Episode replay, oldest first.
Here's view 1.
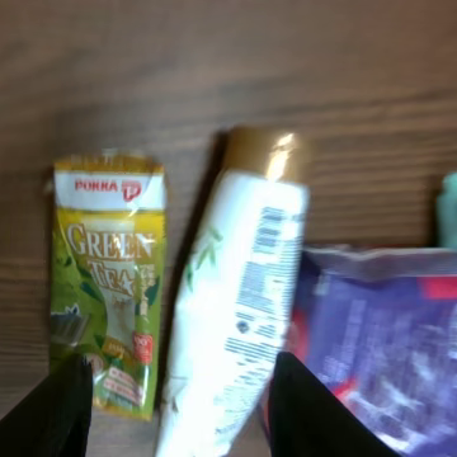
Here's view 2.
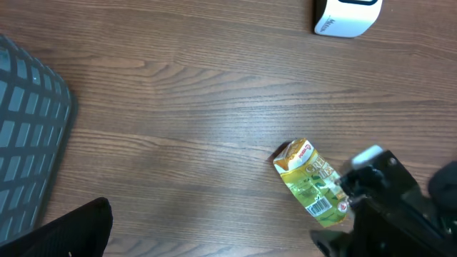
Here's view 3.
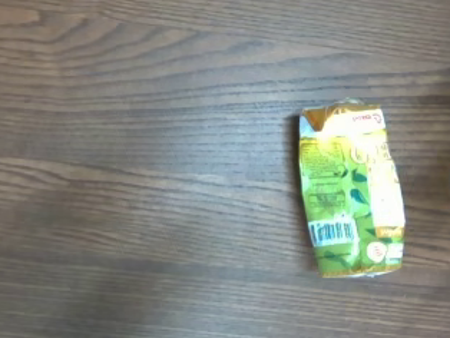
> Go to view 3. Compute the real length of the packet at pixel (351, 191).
about 13.1 cm
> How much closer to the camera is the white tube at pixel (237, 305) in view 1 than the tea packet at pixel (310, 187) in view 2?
9.9 cm
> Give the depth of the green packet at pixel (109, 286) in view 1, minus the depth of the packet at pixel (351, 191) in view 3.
-14.0 cm
